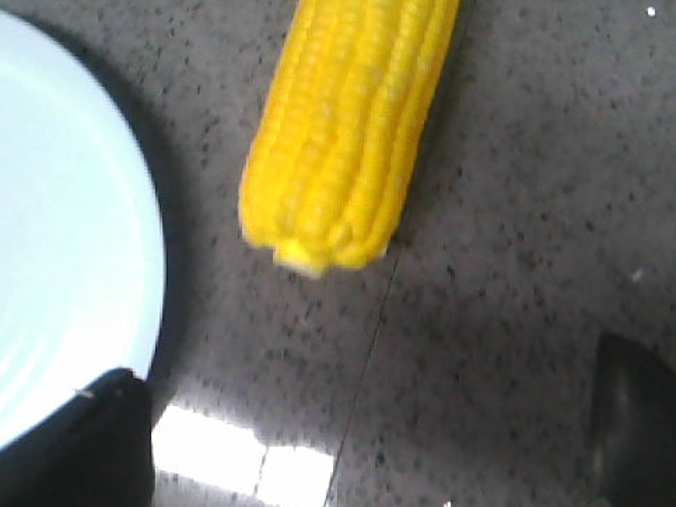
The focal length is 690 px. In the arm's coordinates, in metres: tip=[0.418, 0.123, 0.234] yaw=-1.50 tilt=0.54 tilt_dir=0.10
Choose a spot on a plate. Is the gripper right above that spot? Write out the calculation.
Plate: at (42, 268)
Spot straight below the gripper: (385, 383)
Error right in the image ≈ -0.112 m
Error up in the image ≈ 0.040 m
Image right, in the arm's axes = (cos(yaw), sin(yaw)) = (cos(-1.50), sin(-1.50)) = (0.071, -0.997)
Image up, in the arm's axes = (-sin(yaw), cos(yaw)) = (0.997, 0.071)
Move = error right · image right + error up · image up = -0.112 · (0.071, -0.997) + 0.040 · (0.997, 0.071) = (0.032, 0.115) m
Goal = tip + move = (0.418, 0.123) + (0.032, 0.115) = (0.450, 0.238) m
Distance to move = √(0.032² + 0.115²) = 0.119 m
Lined up (within 0.02 m)? 0.119 ≥ 0.02, so no
